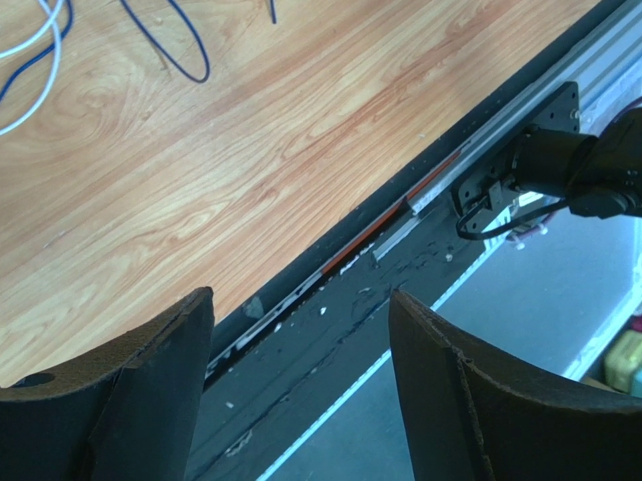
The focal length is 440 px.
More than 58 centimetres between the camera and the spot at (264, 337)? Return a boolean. False
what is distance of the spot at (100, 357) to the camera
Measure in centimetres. 8.3
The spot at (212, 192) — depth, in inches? 10.9
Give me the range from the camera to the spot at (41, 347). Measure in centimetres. 24.5
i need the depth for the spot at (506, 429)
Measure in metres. 0.063
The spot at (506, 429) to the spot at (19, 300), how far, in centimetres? 25.6
